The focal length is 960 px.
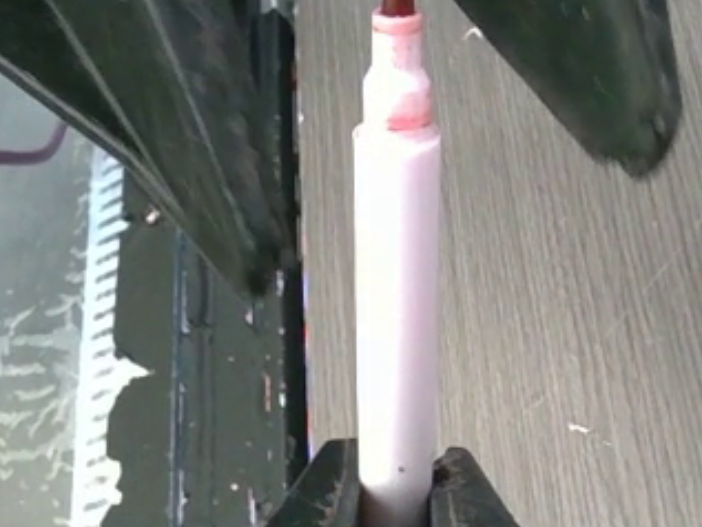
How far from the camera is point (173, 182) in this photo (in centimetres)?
12.2

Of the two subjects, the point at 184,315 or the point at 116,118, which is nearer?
the point at 116,118

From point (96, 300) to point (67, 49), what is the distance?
14.65 inches

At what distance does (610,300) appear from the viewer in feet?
1.110

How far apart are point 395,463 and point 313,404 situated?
0.934 feet

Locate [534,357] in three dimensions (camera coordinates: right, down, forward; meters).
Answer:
(0.068, 0.035, 0.346)

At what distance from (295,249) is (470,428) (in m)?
0.129

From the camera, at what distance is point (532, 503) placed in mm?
324

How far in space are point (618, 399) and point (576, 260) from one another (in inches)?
2.26

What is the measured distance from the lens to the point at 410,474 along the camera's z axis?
11.6 centimetres

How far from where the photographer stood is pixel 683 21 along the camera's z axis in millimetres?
367

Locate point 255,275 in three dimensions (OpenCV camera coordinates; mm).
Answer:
(-11, 2, 109)

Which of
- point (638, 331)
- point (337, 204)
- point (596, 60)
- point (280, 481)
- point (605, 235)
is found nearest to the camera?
point (596, 60)

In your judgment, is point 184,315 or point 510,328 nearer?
point 510,328

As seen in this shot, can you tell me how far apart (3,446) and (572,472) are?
31.0 cm

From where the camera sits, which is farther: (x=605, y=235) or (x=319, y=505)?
(x=605, y=235)

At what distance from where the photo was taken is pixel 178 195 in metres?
0.123

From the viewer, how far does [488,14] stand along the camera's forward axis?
0.152 metres

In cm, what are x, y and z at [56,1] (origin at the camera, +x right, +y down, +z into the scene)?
(-4.2, -3.7, 14.4)

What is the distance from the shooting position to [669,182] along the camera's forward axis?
1.125 feet

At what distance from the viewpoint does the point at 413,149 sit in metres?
0.096

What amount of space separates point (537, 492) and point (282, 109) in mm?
241

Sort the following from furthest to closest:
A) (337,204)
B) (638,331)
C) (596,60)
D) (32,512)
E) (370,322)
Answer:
(32,512), (337,204), (638,331), (596,60), (370,322)
